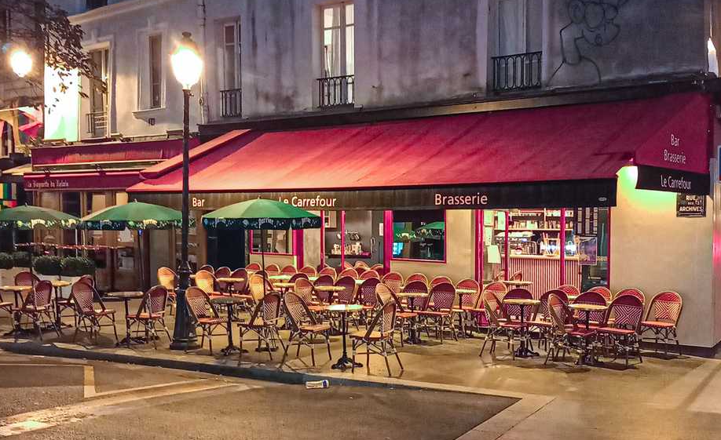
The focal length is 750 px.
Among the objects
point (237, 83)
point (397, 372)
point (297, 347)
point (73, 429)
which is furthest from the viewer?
point (237, 83)

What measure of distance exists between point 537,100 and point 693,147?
2.83 m

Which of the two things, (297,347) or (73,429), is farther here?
(297,347)

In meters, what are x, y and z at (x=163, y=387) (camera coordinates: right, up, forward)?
(-2.60, -2.22, 9.98)

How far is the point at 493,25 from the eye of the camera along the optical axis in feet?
47.4

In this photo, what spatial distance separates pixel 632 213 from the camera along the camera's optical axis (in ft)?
41.1

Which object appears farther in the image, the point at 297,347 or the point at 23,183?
the point at 23,183

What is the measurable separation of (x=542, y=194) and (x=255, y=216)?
14.9 ft

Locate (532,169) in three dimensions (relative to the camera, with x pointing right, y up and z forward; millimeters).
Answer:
(2653, 777, 11572)

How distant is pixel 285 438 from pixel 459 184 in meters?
5.69

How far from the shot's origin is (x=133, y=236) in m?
20.3

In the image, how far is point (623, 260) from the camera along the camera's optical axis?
12667 mm

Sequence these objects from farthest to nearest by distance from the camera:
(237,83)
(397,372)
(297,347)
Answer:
(237,83)
(297,347)
(397,372)

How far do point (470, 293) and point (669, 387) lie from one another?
15.0 feet

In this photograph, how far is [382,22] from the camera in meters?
15.8

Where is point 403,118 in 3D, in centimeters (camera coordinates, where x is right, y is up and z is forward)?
(88, 210, 1539)

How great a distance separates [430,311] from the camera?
13.0 metres

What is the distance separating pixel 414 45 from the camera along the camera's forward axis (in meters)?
15.4

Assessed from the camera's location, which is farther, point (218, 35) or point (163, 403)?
point (218, 35)

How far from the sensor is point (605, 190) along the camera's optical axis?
10.5 m

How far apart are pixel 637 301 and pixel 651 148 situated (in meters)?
2.44

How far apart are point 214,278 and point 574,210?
24.3 ft

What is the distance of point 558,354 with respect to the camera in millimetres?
11786
